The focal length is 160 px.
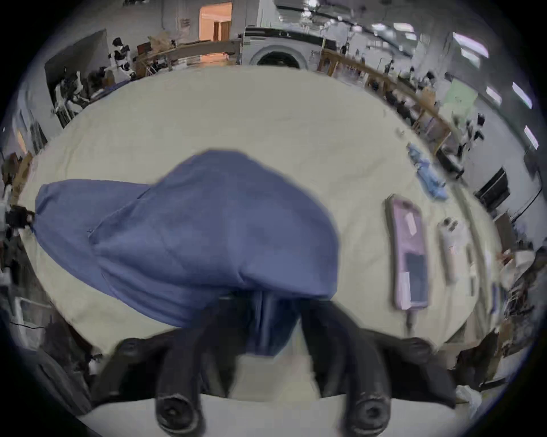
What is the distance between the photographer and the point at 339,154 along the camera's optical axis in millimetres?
244

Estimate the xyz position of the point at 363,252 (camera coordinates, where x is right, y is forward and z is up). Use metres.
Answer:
(0.106, 0.168, -0.040)

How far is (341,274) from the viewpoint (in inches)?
6.00

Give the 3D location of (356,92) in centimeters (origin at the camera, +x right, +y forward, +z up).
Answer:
(39.3, 54.1, 59.6)

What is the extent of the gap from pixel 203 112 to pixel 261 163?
197 mm

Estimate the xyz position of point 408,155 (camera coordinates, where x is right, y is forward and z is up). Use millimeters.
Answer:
(378, 325, 177)

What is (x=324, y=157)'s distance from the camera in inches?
9.14

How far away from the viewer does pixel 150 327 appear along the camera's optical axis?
98 millimetres

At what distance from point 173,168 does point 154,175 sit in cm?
2.9

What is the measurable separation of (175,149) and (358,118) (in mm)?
439

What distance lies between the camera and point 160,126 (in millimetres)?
231

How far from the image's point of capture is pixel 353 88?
0.58 metres

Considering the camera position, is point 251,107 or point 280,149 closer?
point 280,149

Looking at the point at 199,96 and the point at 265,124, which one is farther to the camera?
the point at 199,96

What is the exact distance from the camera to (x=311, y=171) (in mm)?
212

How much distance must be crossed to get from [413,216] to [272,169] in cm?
23.6

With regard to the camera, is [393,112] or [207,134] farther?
[393,112]

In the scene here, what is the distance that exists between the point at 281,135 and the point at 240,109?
120 millimetres

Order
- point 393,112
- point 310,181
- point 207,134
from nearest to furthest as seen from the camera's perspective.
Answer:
point 310,181
point 207,134
point 393,112

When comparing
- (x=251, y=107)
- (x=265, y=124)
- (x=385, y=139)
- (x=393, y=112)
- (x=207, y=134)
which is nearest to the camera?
(x=207, y=134)

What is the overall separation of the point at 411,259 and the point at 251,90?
50.2cm

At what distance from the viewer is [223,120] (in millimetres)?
249

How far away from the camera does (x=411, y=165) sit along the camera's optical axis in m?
0.30
